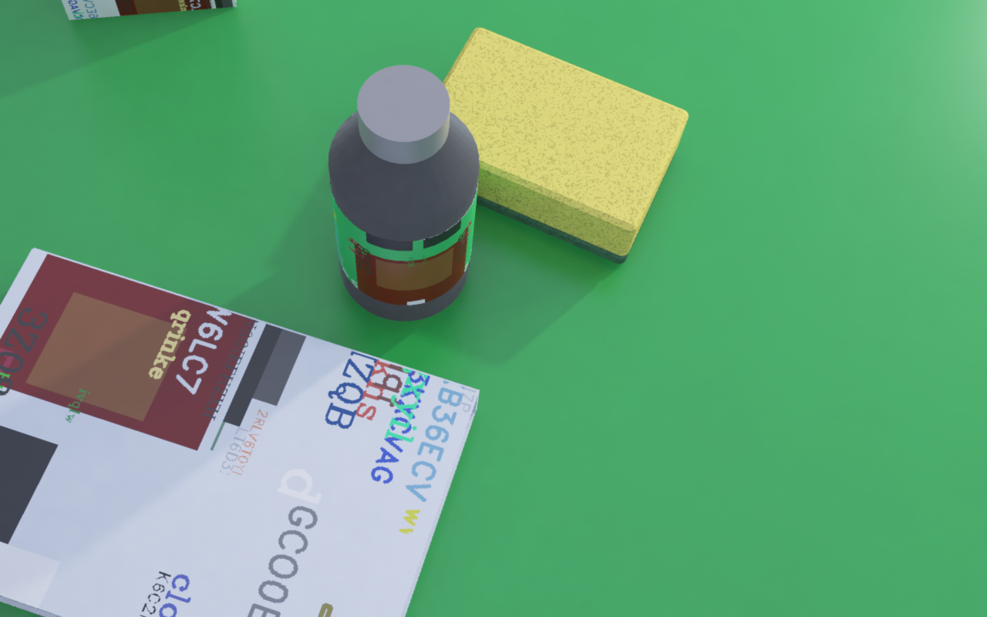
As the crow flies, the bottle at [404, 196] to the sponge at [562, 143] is 10.3 cm.
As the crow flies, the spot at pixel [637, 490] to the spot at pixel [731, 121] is 17.7 cm.
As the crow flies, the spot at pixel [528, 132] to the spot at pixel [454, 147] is 8.4 cm.
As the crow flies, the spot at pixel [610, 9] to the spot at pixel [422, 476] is 24.5 cm.
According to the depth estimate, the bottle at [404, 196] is 40.1 cm from the camera.
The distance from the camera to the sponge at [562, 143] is 48.1 cm.
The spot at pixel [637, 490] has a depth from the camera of 45.3 cm.
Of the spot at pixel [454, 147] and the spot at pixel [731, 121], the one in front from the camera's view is the spot at pixel [454, 147].
